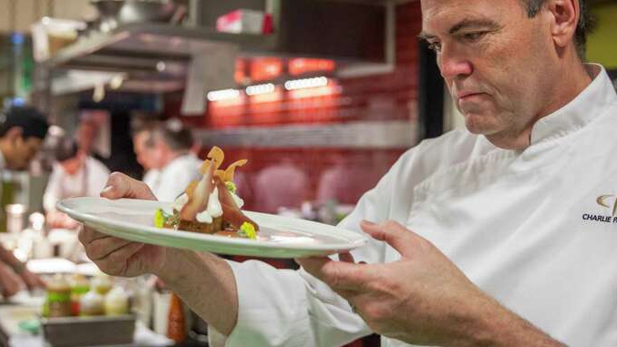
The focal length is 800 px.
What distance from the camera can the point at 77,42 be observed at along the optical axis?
148 inches

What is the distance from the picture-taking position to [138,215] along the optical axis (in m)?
1.14

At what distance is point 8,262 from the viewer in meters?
3.85

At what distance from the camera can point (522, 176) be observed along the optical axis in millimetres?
1322

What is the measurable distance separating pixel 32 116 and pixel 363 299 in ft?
11.2

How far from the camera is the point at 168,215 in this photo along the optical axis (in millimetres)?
1188

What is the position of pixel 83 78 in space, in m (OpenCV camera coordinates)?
(-1.77, -0.74, 6.22)

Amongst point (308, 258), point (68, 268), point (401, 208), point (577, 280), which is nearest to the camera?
point (308, 258)

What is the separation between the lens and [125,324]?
282 centimetres

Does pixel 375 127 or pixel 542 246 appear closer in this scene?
pixel 542 246

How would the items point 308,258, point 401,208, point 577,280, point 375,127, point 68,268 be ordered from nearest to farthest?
point 308,258 < point 577,280 < point 401,208 < point 68,268 < point 375,127

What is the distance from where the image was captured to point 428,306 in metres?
0.94

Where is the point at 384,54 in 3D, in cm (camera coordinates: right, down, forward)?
(49, -77, 518)

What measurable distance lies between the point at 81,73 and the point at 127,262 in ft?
17.3

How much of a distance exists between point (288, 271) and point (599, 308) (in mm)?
532

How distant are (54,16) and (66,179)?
145 centimetres

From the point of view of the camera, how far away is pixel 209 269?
1.29 meters

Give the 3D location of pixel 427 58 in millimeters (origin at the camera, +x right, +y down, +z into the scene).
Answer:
(666, -641, 4465)

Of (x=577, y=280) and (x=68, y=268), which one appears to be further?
(x=68, y=268)

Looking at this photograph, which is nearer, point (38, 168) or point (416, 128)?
point (416, 128)

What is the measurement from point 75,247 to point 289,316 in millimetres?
3282

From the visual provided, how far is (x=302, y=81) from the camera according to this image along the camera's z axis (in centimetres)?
585

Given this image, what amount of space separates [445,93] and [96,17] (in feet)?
6.11
